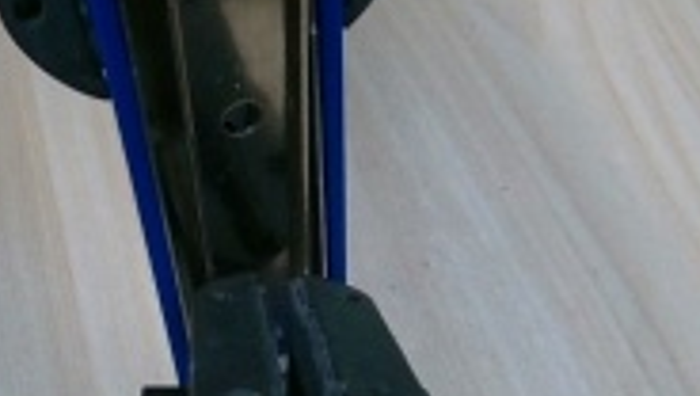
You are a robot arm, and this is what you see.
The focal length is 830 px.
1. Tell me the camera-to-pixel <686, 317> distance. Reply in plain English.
Its depth is about 19.8 cm.
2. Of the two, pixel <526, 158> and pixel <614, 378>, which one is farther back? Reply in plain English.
Pixel <526, 158> lies farther out.
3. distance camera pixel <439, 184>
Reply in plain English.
Approximately 20.8 cm.
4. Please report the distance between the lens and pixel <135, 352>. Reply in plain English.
It's 17.5 cm away.
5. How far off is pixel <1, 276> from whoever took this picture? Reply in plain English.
18.0 cm.
